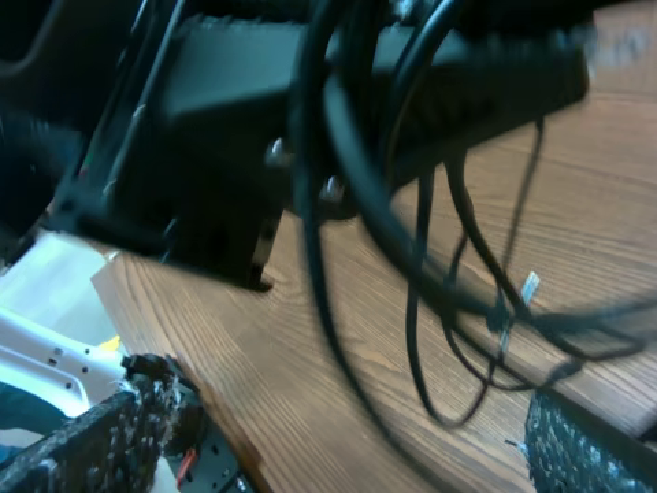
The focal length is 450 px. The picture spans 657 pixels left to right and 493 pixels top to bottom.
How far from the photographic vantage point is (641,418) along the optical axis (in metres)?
0.384

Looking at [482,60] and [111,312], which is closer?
[482,60]

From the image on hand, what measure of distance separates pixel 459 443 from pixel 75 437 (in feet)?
1.450

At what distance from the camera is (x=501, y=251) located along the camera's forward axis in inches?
22.24

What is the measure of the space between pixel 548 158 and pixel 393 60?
0.647 meters

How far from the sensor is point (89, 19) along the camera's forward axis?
0.095 meters

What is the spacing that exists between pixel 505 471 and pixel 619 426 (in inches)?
4.36

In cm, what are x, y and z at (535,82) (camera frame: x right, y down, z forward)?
(3.6, -2.8, 7.4)

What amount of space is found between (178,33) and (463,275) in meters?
0.526

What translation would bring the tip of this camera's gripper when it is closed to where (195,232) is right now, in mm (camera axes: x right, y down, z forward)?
(-36, -38, 12)

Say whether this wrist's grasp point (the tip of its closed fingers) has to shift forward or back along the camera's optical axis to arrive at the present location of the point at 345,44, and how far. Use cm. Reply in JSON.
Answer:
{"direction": "back", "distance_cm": 1.9}

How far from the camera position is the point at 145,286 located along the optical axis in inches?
34.19

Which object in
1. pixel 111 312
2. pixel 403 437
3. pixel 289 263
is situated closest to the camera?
pixel 403 437

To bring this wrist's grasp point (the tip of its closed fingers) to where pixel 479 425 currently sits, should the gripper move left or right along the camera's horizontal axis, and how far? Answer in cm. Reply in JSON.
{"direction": "right", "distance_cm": 14.9}

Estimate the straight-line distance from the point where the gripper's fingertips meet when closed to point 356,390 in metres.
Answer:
0.451

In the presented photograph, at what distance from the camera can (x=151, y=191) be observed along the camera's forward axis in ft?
0.311

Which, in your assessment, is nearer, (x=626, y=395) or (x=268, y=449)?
(x=626, y=395)

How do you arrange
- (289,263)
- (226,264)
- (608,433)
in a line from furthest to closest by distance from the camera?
(289,263) → (226,264) → (608,433)

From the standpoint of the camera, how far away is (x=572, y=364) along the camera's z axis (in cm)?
43.9

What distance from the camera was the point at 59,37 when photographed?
0.091m

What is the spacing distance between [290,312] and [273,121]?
0.585m

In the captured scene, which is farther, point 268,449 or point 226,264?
point 268,449

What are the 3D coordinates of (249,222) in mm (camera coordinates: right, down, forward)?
(-21, -7, 121)

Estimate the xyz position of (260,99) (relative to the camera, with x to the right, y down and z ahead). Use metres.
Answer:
(-0.012, -0.027, 0.081)

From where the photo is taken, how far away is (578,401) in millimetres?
416

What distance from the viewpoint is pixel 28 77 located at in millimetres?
90
